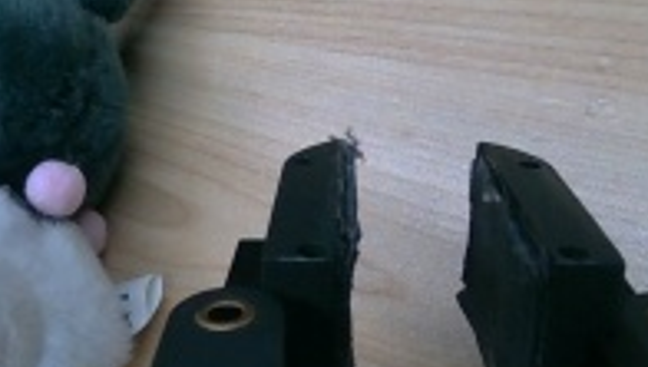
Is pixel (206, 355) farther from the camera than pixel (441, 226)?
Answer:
no
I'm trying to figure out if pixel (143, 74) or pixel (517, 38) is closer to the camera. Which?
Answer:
pixel (517, 38)
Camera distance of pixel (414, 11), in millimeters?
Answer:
162
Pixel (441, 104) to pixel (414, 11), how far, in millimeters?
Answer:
27
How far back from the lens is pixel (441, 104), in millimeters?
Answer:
148
